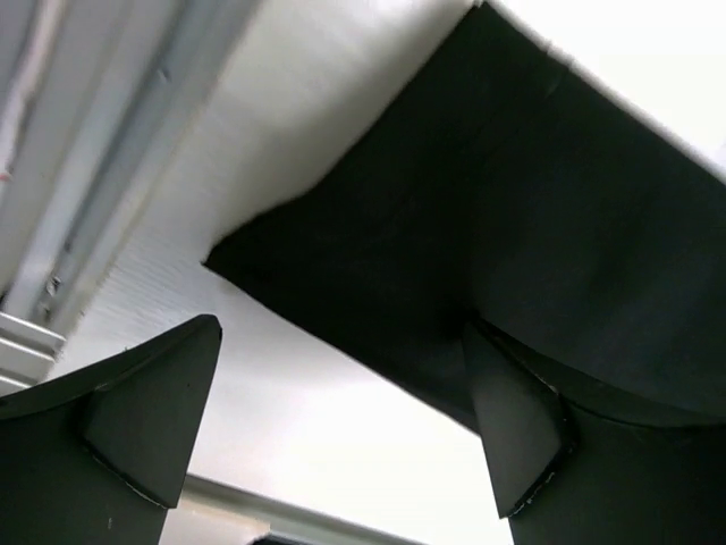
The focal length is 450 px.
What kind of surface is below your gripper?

It is a flat, white surface, brightly lit in places.

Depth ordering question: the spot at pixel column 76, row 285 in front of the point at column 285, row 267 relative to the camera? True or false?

false

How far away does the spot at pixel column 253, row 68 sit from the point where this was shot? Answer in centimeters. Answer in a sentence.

It's about 10.6 centimetres away.

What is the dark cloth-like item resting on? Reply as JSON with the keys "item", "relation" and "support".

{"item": "dark cloth-like item", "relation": "on", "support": "white surface"}

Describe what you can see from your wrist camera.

A black, fabric-like piece with a pointed corner stretches in from the right side of the view. My two dark gripper fingers are at the lower edge, and the right one overlaps the black piece. Pale grey rails or strips run along the left side.

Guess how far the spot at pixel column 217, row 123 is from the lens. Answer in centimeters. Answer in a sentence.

That's 11.4 centimetres.

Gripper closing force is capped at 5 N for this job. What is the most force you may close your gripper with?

5 N

